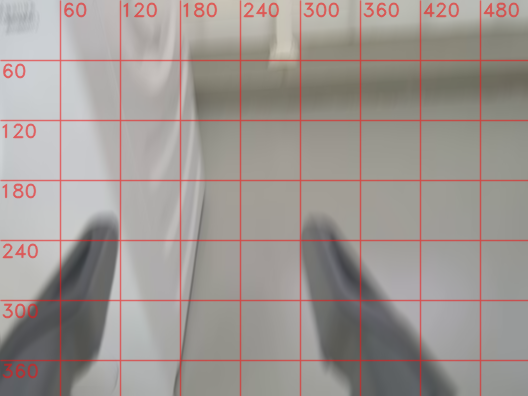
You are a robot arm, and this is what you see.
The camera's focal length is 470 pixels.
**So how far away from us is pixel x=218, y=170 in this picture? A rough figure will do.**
37 in.

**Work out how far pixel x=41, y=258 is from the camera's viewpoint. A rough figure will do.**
15 in.

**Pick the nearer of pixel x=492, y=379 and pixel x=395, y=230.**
Pixel x=492, y=379.

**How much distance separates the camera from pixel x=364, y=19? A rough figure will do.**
52 in.

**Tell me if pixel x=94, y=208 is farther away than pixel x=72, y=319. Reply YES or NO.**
YES.

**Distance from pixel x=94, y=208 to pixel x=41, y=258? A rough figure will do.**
3 in.

